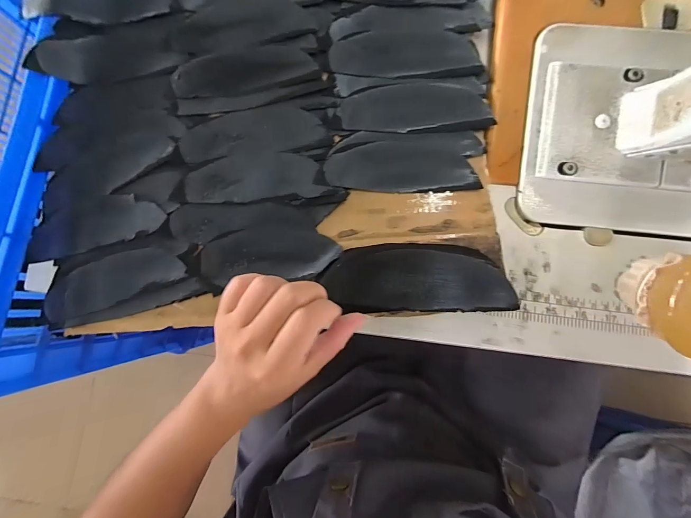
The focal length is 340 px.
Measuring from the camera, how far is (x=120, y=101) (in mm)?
322

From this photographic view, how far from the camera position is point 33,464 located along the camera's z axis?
4.350 feet

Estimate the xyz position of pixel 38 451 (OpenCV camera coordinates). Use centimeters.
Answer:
(-120.5, 75.5, 132.5)

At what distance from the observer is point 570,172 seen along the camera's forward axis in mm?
294

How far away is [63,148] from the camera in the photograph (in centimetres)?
32.3

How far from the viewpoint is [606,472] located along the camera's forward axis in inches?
22.80

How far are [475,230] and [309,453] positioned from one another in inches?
12.70

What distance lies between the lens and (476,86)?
0.308 meters

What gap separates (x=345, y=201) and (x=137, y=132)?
0.206 meters

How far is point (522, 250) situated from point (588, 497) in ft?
1.913

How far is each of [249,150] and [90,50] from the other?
7.31 inches

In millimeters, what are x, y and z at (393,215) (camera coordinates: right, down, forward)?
(44, -39, 306)

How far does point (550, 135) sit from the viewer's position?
0.298 metres

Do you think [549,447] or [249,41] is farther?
[549,447]

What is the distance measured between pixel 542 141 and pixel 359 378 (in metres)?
0.346

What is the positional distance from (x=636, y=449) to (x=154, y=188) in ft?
2.507

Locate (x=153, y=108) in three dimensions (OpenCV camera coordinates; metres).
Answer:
(-0.183, -0.143, 0.321)

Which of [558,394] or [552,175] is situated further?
[558,394]

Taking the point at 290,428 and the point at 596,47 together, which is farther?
the point at 290,428

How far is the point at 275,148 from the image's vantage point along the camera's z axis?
31.5cm

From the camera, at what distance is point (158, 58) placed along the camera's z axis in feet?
1.075
